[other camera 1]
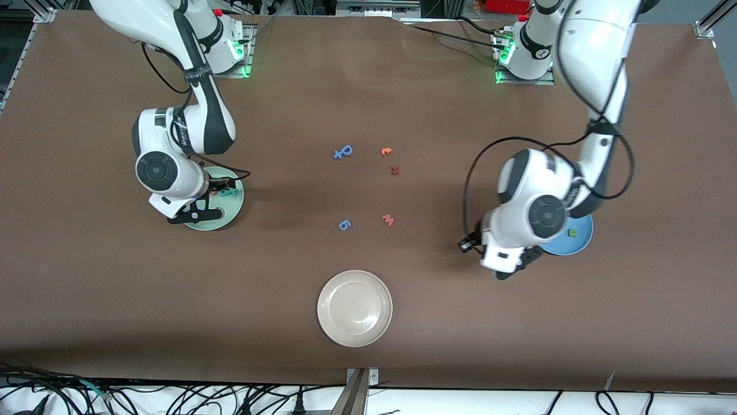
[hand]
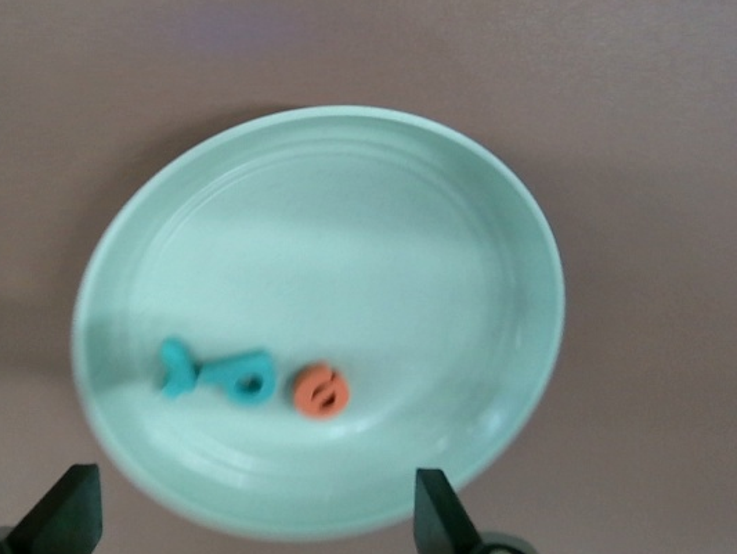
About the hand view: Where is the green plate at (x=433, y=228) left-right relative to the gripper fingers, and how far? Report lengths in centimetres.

6.7 cm to the right.

